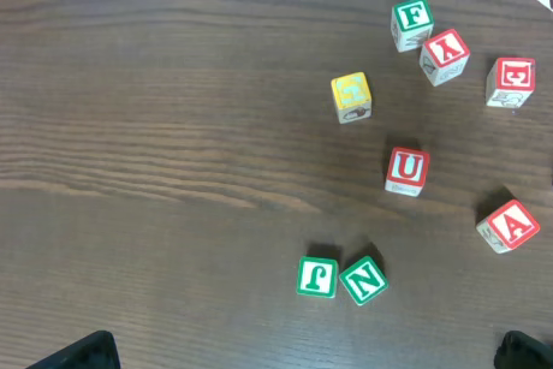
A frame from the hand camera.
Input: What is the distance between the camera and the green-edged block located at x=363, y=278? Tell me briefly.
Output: Somewhere near 30.9 centimetres.
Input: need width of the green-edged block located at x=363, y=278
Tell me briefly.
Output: Probably around 2.8 centimetres.
